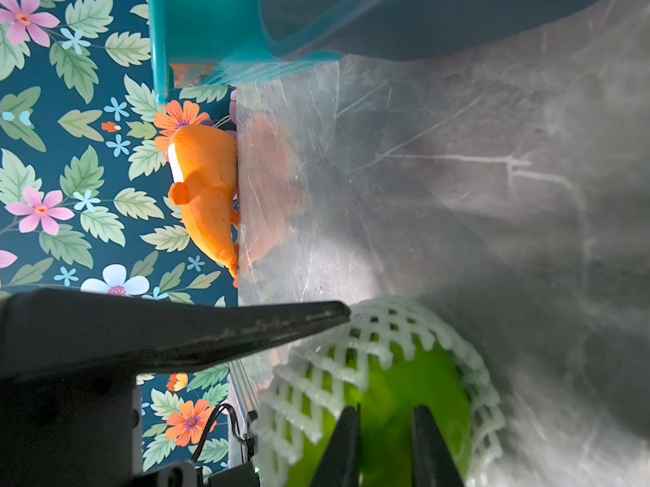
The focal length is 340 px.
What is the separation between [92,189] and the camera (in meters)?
0.60

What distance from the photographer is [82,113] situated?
576 mm

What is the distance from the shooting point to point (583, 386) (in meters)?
0.09

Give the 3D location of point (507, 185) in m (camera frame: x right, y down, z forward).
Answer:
(0.066, -0.020, 0.114)

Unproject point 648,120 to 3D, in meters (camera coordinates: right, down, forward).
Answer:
(0.083, -0.029, 0.074)

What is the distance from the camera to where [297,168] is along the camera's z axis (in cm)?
31.9

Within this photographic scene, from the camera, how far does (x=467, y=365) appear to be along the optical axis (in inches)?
4.72

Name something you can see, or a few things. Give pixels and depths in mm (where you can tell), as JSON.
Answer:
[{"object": "foam net", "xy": [348, 351]}, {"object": "custard apple", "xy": [401, 391], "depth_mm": 98}]

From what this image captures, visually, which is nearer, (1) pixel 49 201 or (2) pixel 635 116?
(2) pixel 635 116

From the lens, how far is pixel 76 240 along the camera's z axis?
23.97 inches

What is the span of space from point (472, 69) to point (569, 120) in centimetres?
4.7

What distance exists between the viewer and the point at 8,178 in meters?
0.56

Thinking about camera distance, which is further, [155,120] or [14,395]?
[155,120]

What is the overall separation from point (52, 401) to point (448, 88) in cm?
16.2

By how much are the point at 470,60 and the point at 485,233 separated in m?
0.06

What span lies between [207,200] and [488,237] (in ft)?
1.65

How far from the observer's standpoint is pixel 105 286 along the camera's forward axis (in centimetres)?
64.0
